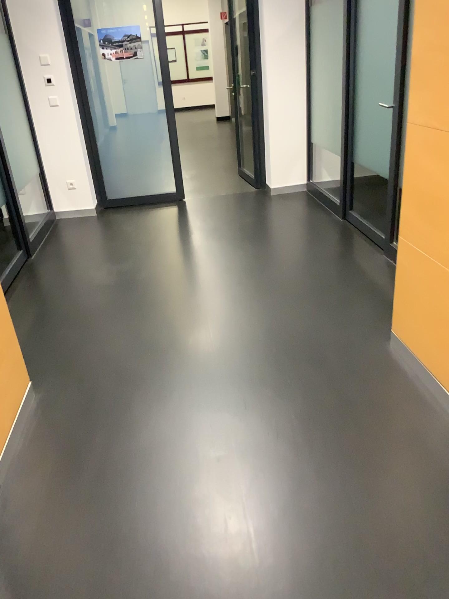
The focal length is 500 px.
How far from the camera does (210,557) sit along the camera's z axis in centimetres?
154

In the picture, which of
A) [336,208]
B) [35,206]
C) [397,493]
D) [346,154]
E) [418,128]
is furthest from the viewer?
[35,206]

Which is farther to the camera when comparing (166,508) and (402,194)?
(402,194)

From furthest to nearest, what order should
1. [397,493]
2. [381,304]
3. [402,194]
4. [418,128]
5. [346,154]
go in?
[346,154], [381,304], [402,194], [418,128], [397,493]

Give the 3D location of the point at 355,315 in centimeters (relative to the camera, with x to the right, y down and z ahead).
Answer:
(75, 13, 282)

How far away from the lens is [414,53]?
1913mm

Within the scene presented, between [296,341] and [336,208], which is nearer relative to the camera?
[296,341]

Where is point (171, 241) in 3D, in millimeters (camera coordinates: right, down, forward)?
(-455, -448, 4281)

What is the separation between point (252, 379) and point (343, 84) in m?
2.75

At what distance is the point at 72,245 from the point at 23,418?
8.12 ft

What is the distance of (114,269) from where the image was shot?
3.82 meters

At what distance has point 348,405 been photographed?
214 cm

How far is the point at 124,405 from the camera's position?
7.45 ft

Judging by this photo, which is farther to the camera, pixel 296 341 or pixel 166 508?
pixel 296 341

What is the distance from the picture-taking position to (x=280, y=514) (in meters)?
1.65

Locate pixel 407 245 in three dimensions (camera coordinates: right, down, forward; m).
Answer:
(0.82, -0.21, 2.21)

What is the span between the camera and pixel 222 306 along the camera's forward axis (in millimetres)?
3068

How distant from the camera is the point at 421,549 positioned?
1.50 m

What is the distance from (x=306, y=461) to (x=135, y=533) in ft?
2.18

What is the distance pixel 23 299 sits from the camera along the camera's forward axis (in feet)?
11.3

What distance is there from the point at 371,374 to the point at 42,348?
1.79 m

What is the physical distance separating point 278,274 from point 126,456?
1838mm

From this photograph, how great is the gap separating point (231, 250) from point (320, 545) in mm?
2659
